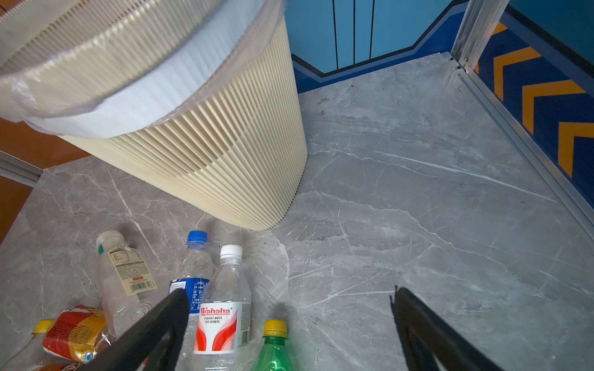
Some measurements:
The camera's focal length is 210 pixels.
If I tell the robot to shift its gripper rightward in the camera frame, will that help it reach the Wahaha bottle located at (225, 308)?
no

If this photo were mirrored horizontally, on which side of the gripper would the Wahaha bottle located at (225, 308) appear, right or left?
right

